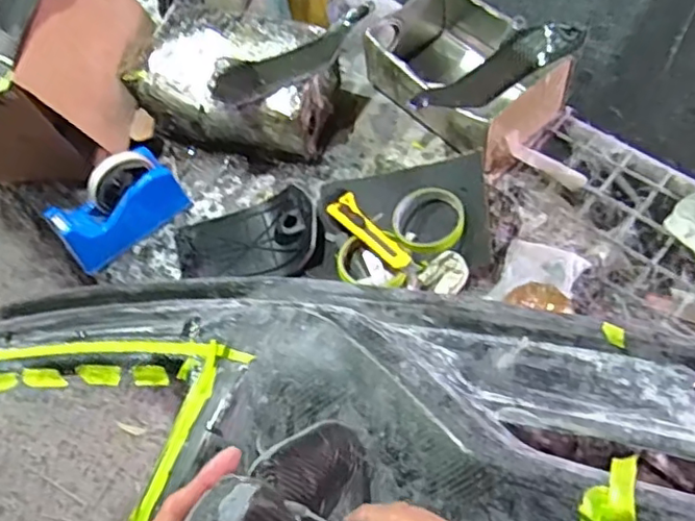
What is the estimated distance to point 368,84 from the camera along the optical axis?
38.23 inches

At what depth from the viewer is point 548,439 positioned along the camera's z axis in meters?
0.67

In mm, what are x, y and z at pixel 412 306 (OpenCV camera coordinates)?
(62, 45, 606)

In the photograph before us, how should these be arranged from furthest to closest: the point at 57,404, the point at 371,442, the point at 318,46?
1. the point at 57,404
2. the point at 318,46
3. the point at 371,442

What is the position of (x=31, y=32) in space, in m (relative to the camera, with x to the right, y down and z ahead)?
(-0.365, -0.263, 0.727)

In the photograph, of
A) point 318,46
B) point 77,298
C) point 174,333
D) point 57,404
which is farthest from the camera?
point 57,404

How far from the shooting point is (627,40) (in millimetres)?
1428

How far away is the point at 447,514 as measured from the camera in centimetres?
49.0

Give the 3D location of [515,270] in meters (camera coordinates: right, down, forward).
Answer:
(0.199, 0.012, 0.747)

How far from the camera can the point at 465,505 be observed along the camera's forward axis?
19.13 inches

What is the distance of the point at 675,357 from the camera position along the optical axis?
56.3cm

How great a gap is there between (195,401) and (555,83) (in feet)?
2.00

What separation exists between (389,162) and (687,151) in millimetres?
938

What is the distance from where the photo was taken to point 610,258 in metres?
0.79

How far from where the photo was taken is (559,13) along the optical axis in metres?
1.52

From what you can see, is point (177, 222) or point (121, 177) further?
point (177, 222)

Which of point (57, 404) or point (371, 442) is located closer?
point (371, 442)

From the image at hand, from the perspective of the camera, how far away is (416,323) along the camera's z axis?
23.76 inches

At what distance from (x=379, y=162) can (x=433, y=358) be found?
1.145ft

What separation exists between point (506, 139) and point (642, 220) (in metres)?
0.20

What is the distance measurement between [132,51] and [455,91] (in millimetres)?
438

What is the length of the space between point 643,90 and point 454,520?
4.164 ft
